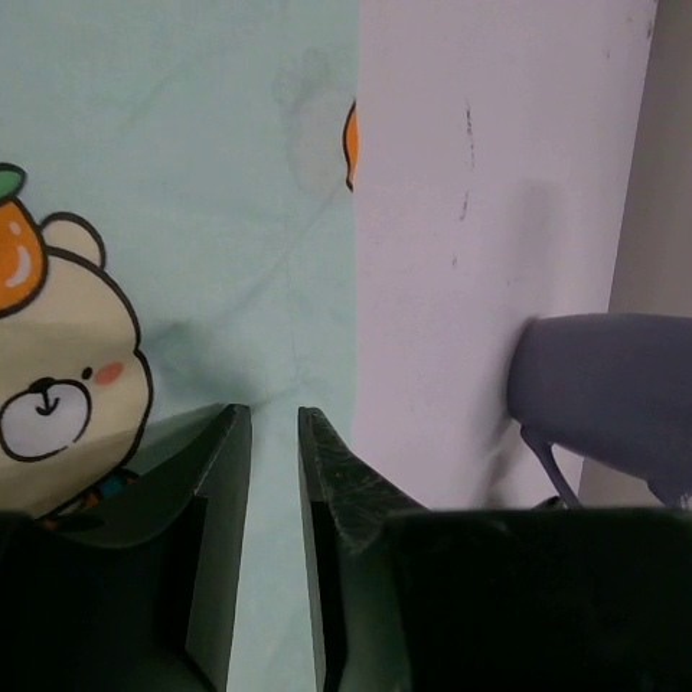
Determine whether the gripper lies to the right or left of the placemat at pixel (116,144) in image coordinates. right
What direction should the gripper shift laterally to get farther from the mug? left
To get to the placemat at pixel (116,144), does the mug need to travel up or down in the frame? up
